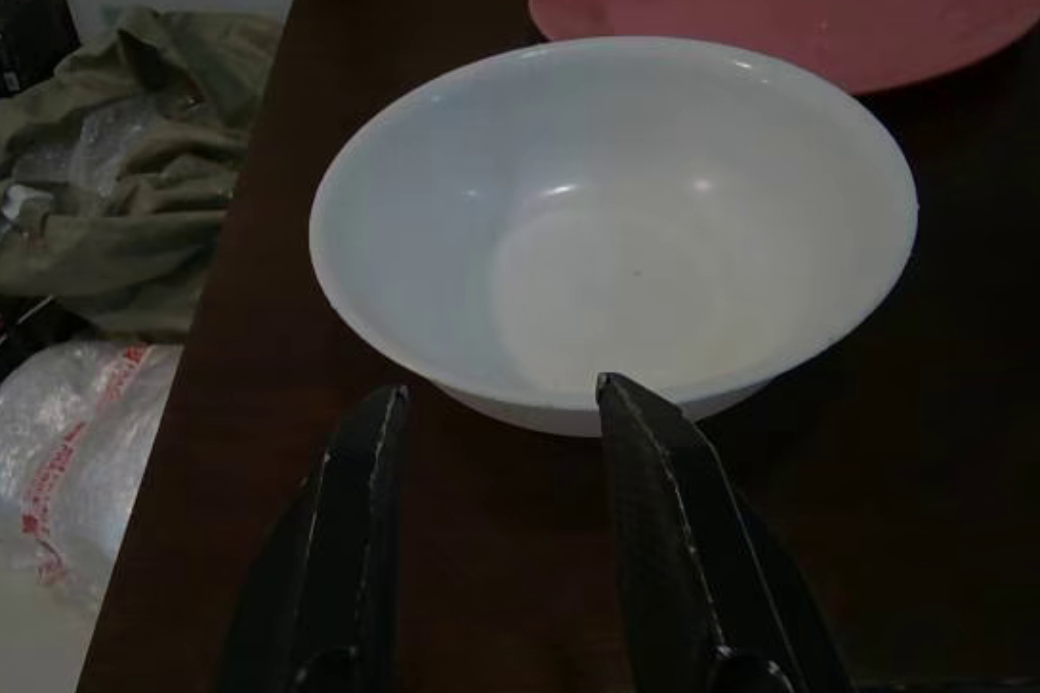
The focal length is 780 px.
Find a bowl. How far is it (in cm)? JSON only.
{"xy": [680, 214], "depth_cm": 25.1}
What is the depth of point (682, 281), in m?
0.238
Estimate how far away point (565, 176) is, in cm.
26.4
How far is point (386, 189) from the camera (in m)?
0.234
